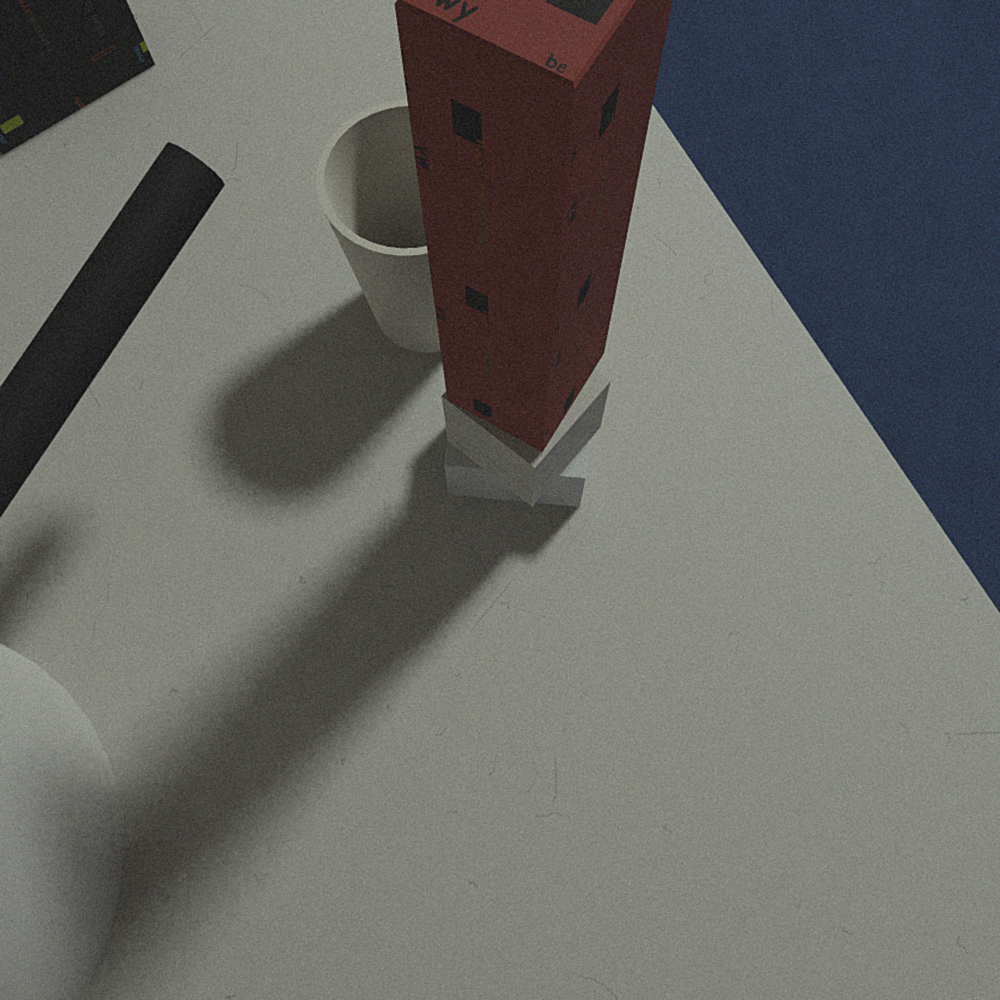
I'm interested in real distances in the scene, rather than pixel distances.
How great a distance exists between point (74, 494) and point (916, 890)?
1.240ft

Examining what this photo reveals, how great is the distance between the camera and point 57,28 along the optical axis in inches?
18.46

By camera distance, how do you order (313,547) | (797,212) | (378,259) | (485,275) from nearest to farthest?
1. (485,275)
2. (378,259)
3. (313,547)
4. (797,212)

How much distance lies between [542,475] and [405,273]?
0.091 metres

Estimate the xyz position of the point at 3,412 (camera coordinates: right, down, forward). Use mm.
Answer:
(-154, -27, 322)

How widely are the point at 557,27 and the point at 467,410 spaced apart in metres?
0.186

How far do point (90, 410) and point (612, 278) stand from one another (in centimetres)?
26.0

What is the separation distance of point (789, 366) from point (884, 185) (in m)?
0.273

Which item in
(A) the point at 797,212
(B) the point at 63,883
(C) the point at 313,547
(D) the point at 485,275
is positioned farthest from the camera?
(A) the point at 797,212

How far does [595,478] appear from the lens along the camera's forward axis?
0.448 m

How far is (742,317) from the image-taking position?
473 millimetres

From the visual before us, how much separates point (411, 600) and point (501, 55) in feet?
0.887

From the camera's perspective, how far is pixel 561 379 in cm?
32.8

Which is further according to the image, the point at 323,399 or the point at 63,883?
the point at 323,399

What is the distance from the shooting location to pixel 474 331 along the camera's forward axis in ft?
1.014

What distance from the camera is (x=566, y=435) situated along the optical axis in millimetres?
374

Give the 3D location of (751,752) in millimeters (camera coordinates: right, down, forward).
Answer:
(100, 100, 410)

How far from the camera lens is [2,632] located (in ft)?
1.404

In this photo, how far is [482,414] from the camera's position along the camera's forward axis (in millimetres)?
366

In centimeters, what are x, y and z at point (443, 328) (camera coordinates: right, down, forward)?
(-1.7, -5.3, 32.0)

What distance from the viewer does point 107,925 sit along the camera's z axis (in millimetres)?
387

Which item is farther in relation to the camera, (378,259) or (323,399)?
(323,399)

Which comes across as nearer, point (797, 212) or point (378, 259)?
point (378, 259)
